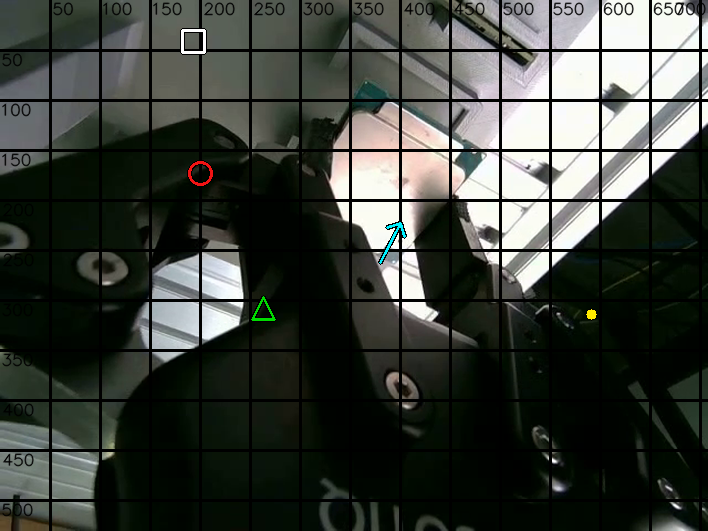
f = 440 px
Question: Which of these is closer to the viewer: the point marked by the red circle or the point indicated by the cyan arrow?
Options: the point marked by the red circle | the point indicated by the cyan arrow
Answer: the point marked by the red circle

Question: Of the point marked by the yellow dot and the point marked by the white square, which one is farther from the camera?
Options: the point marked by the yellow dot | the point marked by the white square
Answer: the point marked by the yellow dot

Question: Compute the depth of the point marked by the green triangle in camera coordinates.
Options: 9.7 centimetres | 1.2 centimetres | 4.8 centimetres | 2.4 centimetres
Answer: 9.7 centimetres

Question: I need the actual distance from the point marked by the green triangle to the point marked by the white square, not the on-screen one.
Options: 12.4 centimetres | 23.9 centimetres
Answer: 12.4 centimetres

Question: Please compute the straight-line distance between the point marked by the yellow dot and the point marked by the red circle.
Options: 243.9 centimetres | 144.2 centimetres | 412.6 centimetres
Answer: 144.2 centimetres

